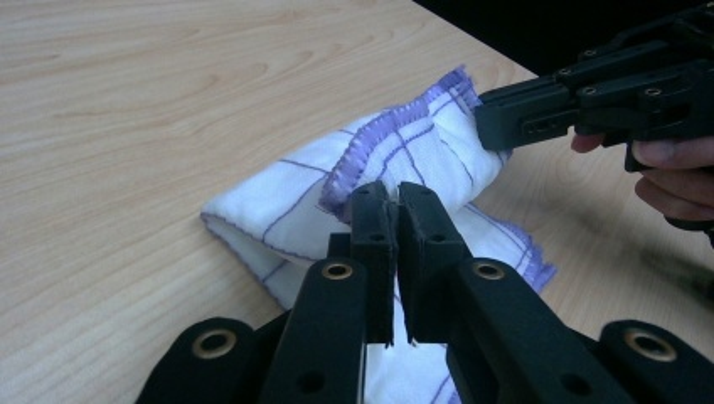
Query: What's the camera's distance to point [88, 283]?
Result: about 14.7 centimetres
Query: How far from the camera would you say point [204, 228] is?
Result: about 17.7 centimetres
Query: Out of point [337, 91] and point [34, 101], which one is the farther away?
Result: point [337, 91]
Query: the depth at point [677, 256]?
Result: about 25.8 centimetres
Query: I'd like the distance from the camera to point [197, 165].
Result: about 20.1 centimetres
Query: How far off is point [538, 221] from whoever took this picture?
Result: about 24.4 centimetres
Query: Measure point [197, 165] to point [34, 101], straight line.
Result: about 9.9 centimetres
